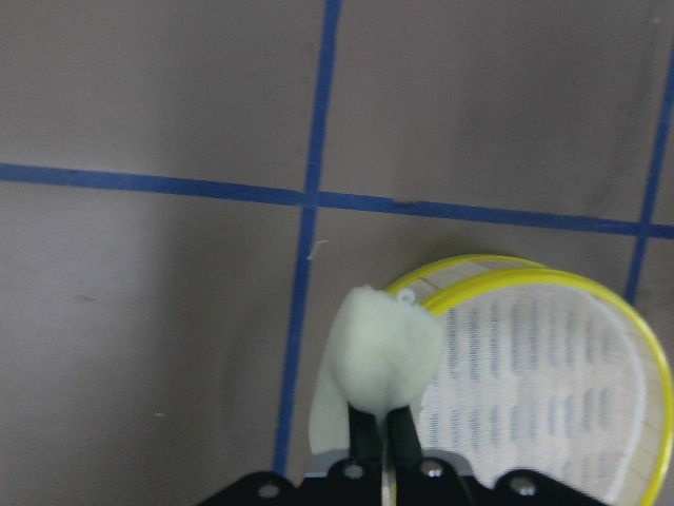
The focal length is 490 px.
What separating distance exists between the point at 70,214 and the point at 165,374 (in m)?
0.11

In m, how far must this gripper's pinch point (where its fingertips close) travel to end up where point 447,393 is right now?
0.17

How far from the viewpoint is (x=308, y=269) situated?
1.039ft

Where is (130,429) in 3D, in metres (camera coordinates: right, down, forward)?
(-0.136, 0.114, 0.313)

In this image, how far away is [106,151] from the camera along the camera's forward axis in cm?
28.6

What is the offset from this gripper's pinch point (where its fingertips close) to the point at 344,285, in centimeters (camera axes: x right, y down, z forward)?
(-1.0, -3.7, 16.2)

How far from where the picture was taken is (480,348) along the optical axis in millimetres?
313

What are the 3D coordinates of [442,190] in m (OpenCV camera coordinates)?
(0.067, -0.041, 0.324)

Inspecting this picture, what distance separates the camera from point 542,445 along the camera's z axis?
13.03 inches

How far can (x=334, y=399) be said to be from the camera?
0.509 feet

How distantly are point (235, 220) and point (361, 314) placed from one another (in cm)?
17.3

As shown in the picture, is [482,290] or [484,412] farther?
[484,412]

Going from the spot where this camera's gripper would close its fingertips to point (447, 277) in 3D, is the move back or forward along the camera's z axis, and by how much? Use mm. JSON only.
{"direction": "forward", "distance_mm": 143}

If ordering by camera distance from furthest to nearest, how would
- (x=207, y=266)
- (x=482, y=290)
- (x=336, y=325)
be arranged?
(x=207, y=266) > (x=482, y=290) > (x=336, y=325)

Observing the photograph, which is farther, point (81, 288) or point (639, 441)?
point (639, 441)

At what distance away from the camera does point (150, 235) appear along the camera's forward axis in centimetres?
29.7

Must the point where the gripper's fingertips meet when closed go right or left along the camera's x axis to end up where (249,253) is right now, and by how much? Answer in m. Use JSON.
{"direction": "left", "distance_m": 0.071}

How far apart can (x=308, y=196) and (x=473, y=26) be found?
0.15 meters

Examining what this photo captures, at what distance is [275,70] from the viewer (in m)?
0.29

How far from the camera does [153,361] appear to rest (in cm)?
30.9

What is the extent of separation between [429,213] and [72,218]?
0.725 ft

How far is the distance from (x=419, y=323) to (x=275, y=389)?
20.0 cm

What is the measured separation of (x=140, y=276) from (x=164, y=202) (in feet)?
0.16

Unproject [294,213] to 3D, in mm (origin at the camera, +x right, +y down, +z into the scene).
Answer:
(-30, -25, 310)

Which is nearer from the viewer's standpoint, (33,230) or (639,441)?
(33,230)

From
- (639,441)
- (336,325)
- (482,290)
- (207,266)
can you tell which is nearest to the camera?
(336,325)

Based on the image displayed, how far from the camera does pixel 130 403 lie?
310mm
